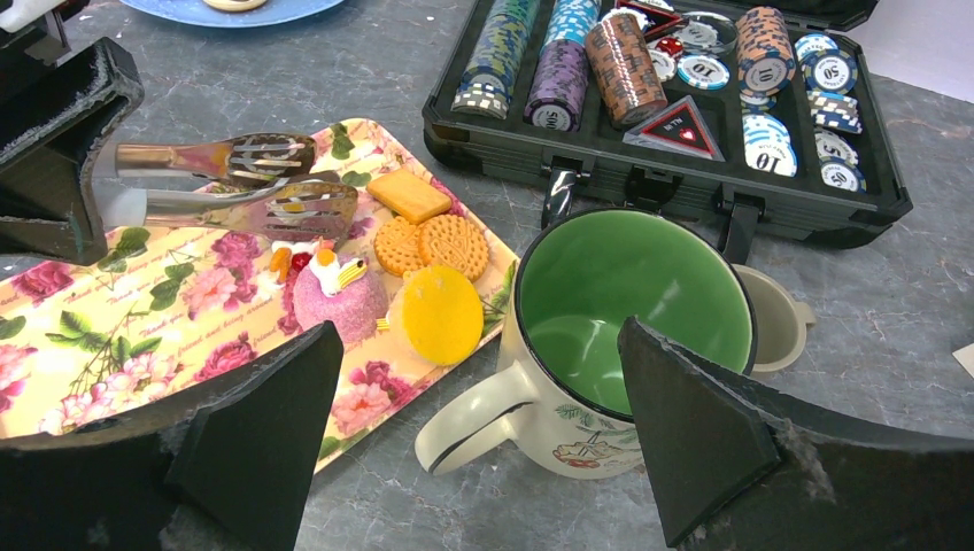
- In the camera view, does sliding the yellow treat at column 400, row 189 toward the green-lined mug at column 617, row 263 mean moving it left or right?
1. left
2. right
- 2
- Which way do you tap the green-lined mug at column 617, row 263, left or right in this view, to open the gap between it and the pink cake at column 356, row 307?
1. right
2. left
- 1
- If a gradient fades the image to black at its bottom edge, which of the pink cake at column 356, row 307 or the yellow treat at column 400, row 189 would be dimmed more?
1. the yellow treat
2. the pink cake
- 2
